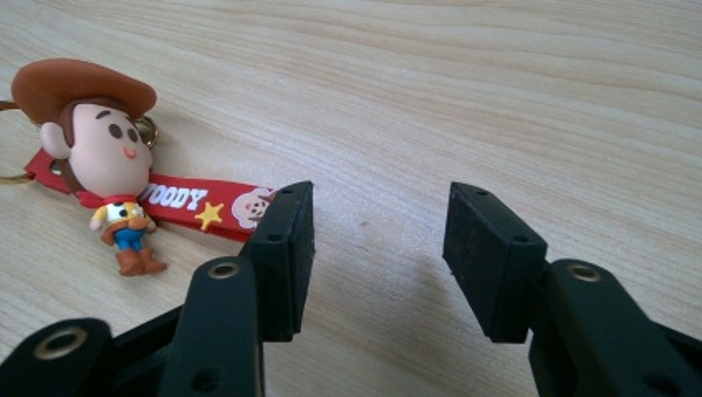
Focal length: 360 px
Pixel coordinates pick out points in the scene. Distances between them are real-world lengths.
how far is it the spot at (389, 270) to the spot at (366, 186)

3.3 centimeters

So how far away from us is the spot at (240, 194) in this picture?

12.0 centimeters

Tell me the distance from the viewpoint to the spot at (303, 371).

10.4 centimeters

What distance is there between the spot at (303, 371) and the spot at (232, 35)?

15.6 centimeters

